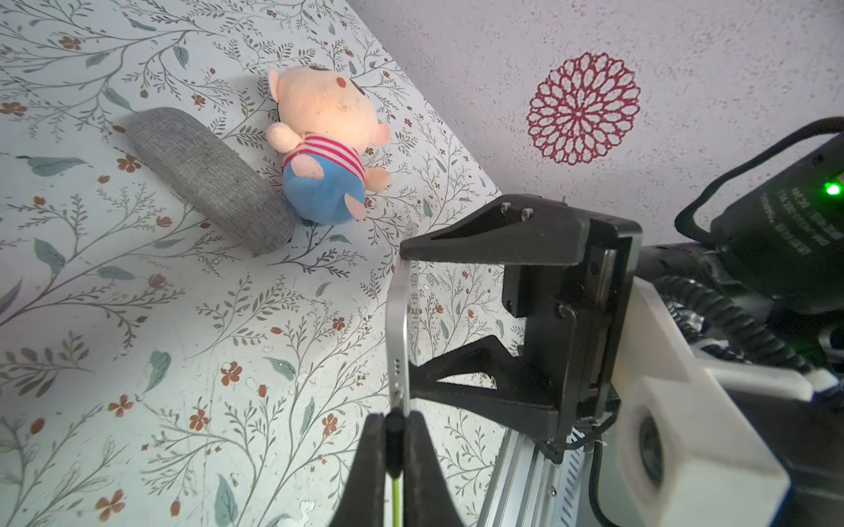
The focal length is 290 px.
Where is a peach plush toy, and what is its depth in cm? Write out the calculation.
Position in the image: (329, 127)
Edge pixels: (326, 223), (329, 70)
Size in the image = sqrt((329 - 326)^2 + (223 - 70)^2) = 153 px
Actual size: about 15.2 cm
Depth = focal length * actual size / size in the image = 290 * 15.2 / 153 = 28.8 cm
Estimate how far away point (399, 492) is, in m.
0.09
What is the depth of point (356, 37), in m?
0.52
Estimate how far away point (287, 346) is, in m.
0.27
